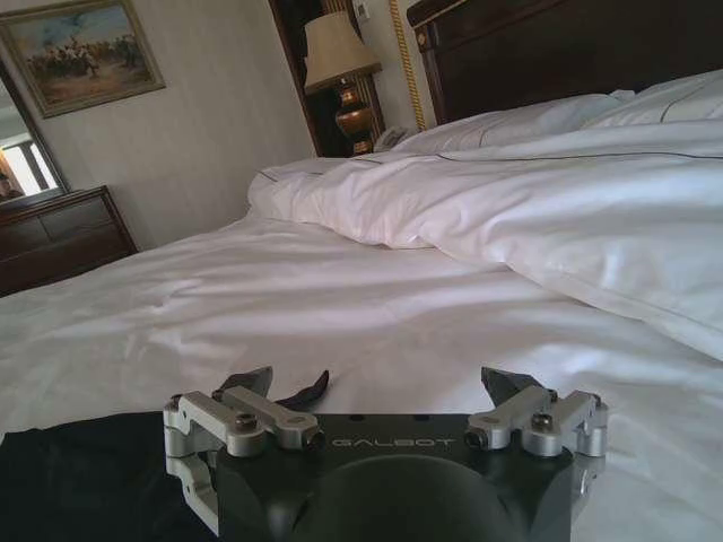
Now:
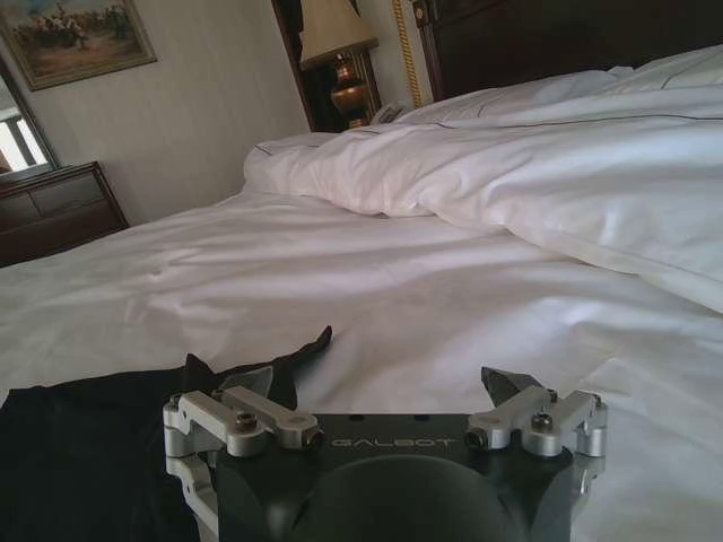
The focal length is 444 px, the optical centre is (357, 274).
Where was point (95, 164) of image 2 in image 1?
[104, 188]
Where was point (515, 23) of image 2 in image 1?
[516, 48]
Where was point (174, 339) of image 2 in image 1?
[173, 377]
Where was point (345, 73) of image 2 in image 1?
[349, 97]
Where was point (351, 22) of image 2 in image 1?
[355, 47]
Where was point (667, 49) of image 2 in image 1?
[667, 73]
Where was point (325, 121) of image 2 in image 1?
[331, 143]
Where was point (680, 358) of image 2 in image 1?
[686, 415]
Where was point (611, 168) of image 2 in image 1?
[611, 208]
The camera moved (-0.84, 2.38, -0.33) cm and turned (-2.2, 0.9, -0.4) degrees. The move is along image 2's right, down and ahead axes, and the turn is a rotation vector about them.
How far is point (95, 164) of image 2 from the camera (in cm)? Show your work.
Same point in image 1: (104, 188)
Lens distortion: small
With the camera's turn undone = (104, 188) rotated by (2.2, -0.9, 0.4) degrees = (93, 167)
Shift in y = 167 - 164 = 3 px, too small to triangulate
Depth by eye ~ 262.1 cm
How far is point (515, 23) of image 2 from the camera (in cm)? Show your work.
Same point in image 1: (516, 48)
Lens distortion: small
With the camera's turn undone = (516, 48) rotated by (2.2, -0.9, 0.4) degrees = (513, 29)
Shift in y = 29 - 23 = 6 px, too small to triangulate
Depth by eye ~ 155.0 cm
